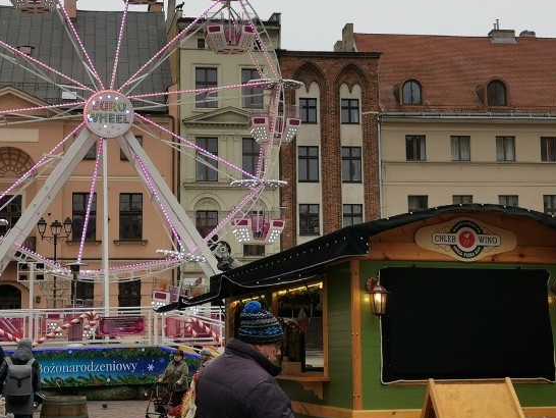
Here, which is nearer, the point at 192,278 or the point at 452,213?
the point at 452,213

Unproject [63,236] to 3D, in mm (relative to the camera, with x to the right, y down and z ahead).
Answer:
(-8920, 1119, 45751)

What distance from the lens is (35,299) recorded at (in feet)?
152

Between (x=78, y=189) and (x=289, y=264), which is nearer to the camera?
(x=289, y=264)

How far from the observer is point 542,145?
49696 mm

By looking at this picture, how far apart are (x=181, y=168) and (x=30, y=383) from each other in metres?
32.4

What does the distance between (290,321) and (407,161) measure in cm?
3593

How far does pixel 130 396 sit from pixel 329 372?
62.7 ft

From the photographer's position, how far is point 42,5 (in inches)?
1228

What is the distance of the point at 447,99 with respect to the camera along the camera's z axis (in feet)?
164

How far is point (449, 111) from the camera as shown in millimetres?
49328

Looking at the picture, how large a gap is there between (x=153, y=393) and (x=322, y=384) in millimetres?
11669

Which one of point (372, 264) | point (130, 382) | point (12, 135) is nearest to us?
point (372, 264)

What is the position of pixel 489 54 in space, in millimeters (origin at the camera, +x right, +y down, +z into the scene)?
(10370, -7568, 53515)

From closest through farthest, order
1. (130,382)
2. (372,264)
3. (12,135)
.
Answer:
(372,264) < (130,382) < (12,135)

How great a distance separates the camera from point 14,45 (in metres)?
51.5

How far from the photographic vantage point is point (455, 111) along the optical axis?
162 feet

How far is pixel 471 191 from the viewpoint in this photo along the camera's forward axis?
1921 inches

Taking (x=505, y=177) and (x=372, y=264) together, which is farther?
(x=505, y=177)

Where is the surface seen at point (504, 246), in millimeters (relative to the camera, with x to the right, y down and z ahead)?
(2386, 391, 11552)

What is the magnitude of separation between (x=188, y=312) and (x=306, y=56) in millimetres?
19789

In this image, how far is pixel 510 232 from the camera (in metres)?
11.6

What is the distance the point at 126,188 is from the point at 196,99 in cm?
490
